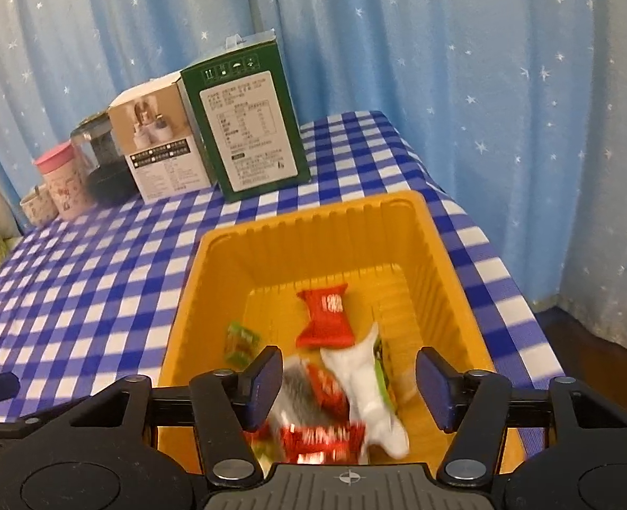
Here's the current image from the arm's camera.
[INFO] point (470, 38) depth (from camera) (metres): 0.629
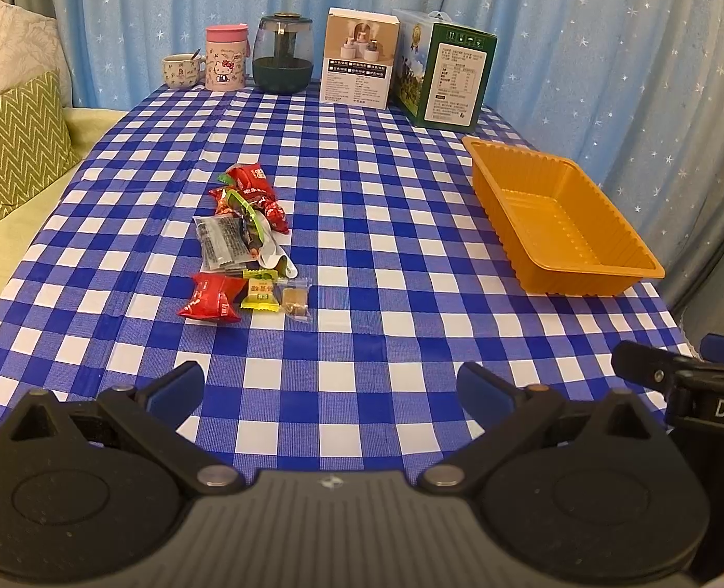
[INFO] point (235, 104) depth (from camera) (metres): 0.622
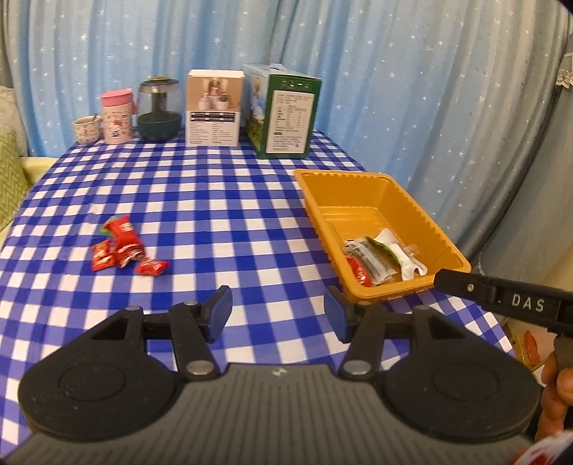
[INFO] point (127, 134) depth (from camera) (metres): 0.599
